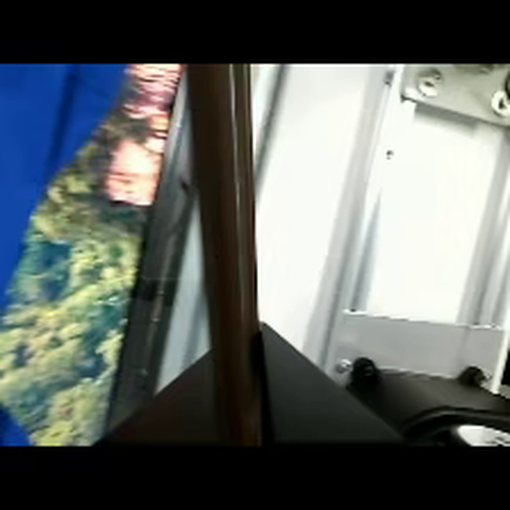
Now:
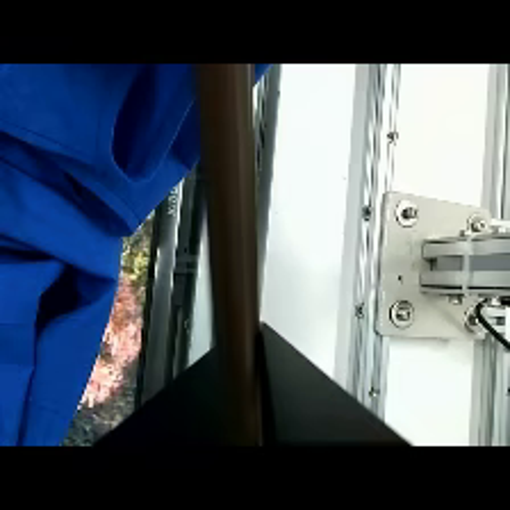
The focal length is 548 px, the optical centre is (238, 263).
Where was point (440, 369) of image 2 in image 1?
[459, 151]
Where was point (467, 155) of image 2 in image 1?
out of view
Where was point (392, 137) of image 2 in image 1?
out of view
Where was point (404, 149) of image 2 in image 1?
out of view
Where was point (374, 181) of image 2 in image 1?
out of view
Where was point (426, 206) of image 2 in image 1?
out of view
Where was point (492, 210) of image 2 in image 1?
out of view
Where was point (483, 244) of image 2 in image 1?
out of view
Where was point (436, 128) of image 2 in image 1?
out of view
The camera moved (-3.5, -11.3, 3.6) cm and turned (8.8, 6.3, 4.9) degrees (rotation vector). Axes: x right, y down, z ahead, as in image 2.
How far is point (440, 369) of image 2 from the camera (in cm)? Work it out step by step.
Same point in image 1: (459, 151)
Lens distortion: small
With the camera's turn undone = (459, 151) rotated by (-8.8, -6.3, -4.9) degrees = (382, 224)
Shift in y = 224 - 369 = -145 px
Pixels from centre = 224 - 263 = -39 px
Depth = (focal length × move down - pixels from centre × move ahead) / shift = (548 × (-11.3) - (-39) × 3.6) / (-145) = (-6192.4 - (-140.4)) / (-145) = -6052 / (-145) = 41.7 cm
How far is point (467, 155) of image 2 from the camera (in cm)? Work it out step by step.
Same point in image 1: out of view, so can't triangulate
Estimated depth ≈ 42.7 cm
